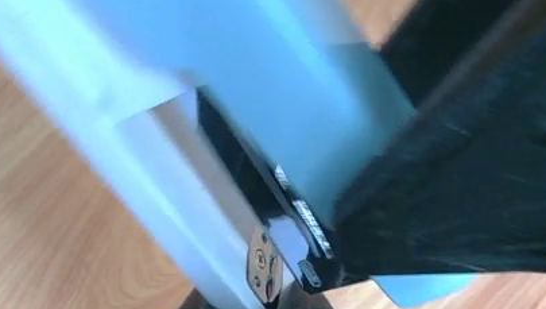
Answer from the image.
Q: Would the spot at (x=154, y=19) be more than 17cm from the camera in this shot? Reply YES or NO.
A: NO.
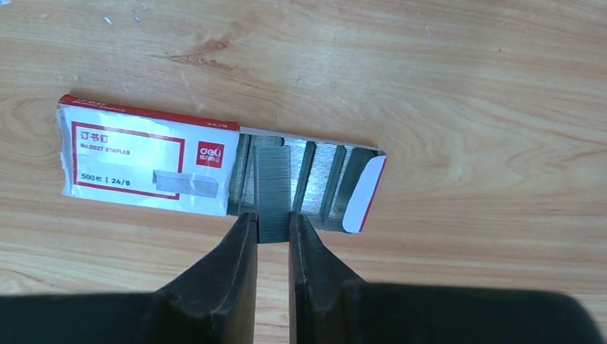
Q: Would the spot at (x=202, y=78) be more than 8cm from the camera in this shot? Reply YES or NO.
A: YES.
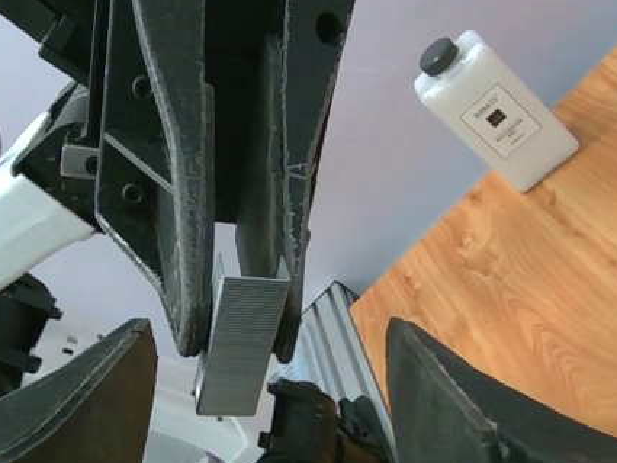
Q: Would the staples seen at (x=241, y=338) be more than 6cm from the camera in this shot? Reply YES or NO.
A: YES.
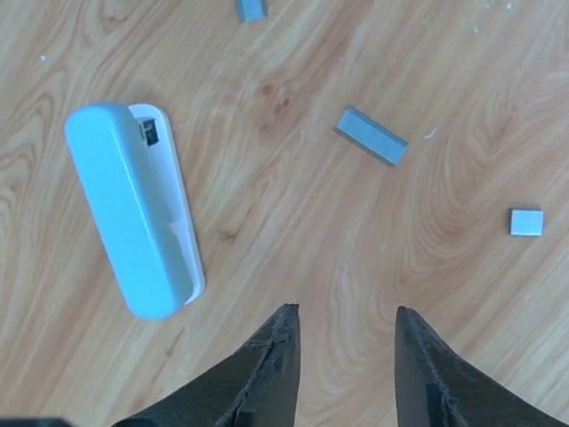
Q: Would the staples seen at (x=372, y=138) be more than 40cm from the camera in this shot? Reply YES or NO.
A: NO.
